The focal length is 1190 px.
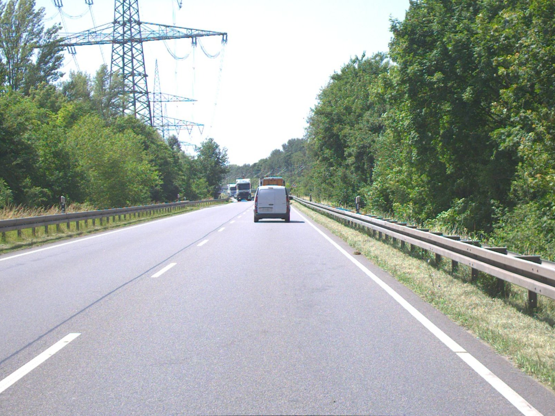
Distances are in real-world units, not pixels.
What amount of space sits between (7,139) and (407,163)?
19118 millimetres

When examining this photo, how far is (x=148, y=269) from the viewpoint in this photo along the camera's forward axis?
71.9 ft

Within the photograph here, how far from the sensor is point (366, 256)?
87.2ft

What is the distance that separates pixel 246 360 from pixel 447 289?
271 inches

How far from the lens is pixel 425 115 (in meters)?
43.1

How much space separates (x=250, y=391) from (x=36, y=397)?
1579 mm

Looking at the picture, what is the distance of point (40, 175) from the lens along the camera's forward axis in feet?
202

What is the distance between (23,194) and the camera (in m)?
50.0

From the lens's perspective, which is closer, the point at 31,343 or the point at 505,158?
the point at 31,343

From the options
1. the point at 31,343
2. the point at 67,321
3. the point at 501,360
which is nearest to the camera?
the point at 501,360

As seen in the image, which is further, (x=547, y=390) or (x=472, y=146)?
(x=472, y=146)

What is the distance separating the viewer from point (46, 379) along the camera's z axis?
936 cm

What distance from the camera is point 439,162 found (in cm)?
4908

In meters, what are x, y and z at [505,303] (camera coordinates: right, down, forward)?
(2.81, 1.17, 14.68)

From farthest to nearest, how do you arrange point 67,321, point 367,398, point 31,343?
point 67,321 > point 31,343 > point 367,398

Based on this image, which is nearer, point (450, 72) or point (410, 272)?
point (410, 272)

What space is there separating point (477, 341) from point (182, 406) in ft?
14.6

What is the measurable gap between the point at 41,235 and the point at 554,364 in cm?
2710

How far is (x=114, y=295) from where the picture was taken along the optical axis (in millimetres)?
16876

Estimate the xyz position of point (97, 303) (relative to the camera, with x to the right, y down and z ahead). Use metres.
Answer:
(-2.35, 1.24, 15.55)

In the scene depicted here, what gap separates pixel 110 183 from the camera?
74.3 meters

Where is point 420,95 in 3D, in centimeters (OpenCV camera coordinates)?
(498, -386, 4115)

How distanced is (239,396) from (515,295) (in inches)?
309
